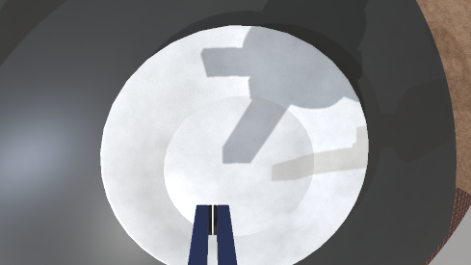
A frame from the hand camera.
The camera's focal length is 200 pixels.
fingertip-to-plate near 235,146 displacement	right: 0.019 metres, then up: 0.040 metres, then forward: 0.037 metres
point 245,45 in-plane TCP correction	right: 0.023 metres, then up: 0.118 metres
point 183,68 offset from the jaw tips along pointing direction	0.022 metres
